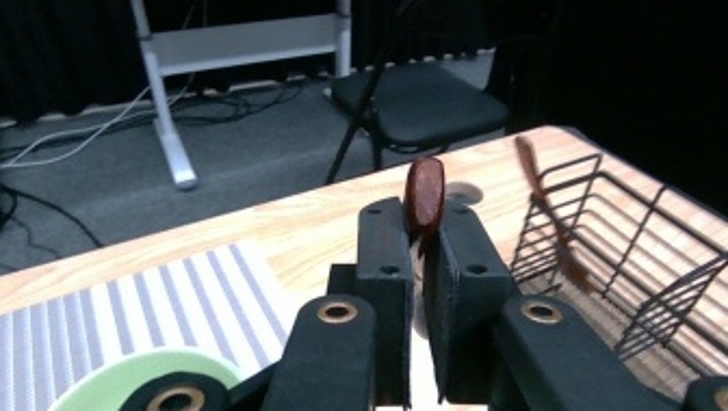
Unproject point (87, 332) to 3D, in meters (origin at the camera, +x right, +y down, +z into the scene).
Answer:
(-0.228, 0.105, 0.384)

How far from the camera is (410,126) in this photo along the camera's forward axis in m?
1.05

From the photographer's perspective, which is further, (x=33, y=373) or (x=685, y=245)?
(x=685, y=245)

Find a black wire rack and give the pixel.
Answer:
[657,277]

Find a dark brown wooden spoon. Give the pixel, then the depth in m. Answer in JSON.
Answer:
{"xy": [425, 193], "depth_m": 0.095}

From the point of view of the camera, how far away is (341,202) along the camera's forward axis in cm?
54.2

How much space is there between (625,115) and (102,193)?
5.750 feet

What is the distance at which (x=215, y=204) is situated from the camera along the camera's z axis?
1.52 metres

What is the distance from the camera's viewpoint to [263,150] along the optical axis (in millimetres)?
1794

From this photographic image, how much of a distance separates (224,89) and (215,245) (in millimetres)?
1851

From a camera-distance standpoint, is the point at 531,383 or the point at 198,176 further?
the point at 198,176

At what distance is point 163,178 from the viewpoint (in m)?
1.62

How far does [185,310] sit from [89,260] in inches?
4.82

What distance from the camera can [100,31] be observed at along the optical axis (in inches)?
72.38

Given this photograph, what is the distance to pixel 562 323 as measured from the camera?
0.224 feet

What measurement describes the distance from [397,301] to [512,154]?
609 millimetres

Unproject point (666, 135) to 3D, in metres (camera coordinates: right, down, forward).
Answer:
(0.946, -0.220, 1.463)

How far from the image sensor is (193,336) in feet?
1.26

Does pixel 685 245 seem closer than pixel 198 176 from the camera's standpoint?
Yes
